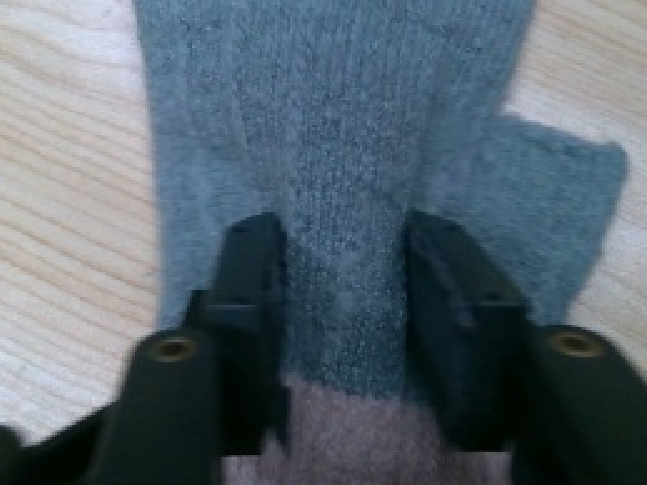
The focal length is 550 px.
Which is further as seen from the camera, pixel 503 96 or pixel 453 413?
pixel 503 96

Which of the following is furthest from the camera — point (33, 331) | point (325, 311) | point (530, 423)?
point (33, 331)

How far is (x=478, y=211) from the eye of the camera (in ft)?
0.327

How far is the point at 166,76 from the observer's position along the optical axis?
0.103m

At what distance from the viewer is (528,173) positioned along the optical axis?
0.101m

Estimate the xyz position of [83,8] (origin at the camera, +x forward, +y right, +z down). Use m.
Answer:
(0.125, -0.058, -0.056)

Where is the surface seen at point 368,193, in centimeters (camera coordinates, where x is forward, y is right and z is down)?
(9.4, 0.8, -0.8)

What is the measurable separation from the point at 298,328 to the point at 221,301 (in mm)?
24

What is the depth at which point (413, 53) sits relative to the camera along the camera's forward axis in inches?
3.91

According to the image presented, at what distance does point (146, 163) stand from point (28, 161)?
0.092ft

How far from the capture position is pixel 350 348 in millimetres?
92

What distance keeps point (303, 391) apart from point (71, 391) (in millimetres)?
50

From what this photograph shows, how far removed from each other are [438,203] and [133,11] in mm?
84

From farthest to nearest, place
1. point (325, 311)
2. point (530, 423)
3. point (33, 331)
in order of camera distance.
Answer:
point (33, 331)
point (325, 311)
point (530, 423)

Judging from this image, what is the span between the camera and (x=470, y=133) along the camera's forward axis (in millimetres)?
101

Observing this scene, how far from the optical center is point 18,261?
116mm

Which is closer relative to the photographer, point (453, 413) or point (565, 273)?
point (453, 413)

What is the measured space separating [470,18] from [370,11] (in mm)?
21

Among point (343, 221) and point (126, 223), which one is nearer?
point (343, 221)

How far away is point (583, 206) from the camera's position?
0.102 metres

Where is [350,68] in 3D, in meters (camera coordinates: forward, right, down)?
(0.097, 0.005, -0.031)

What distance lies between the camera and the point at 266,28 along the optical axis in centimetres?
10.0

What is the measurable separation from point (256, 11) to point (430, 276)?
6.0 cm
